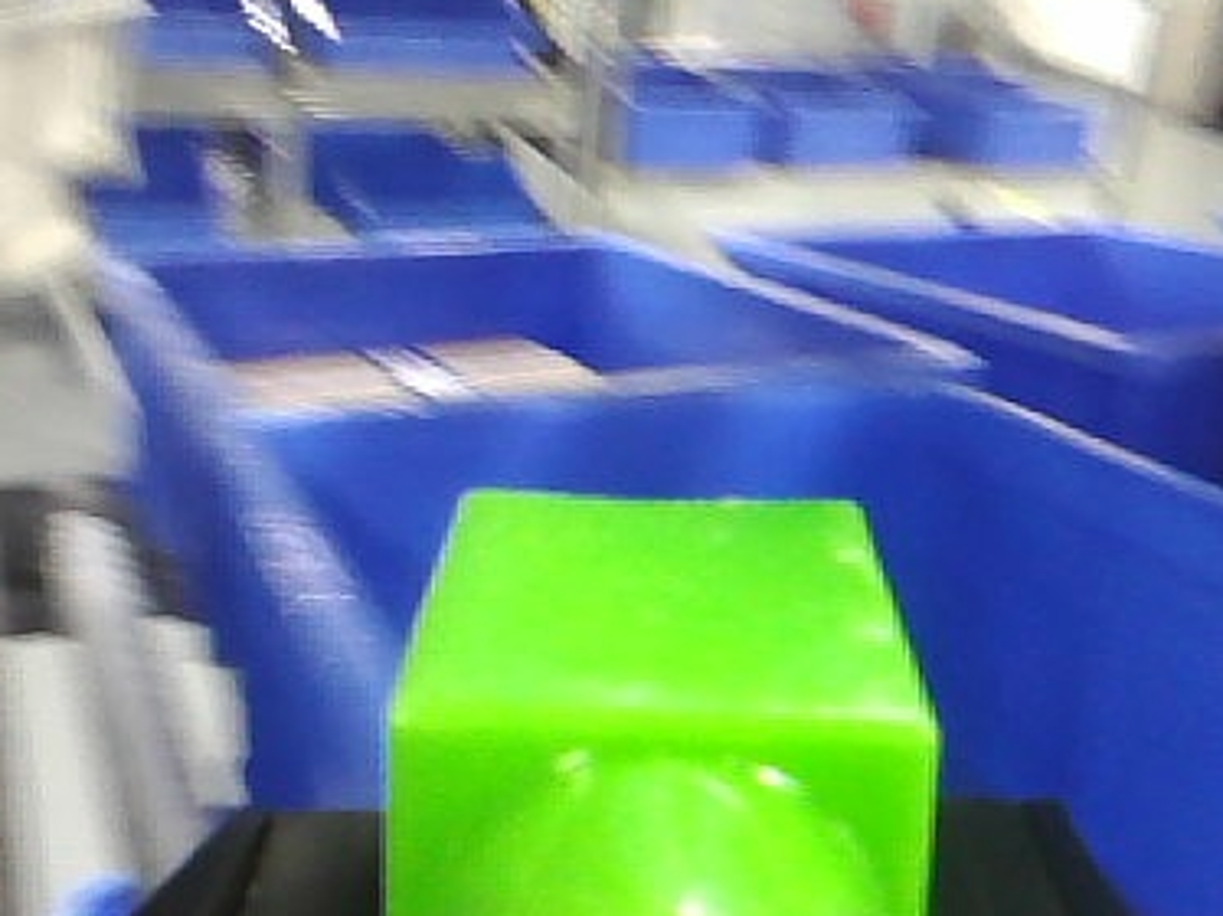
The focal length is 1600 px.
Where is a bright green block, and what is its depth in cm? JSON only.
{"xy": [665, 734], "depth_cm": 9.2}
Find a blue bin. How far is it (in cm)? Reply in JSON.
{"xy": [1116, 368], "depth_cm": 78.9}
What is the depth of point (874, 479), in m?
0.70
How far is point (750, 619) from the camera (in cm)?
10.4
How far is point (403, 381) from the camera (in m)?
0.98
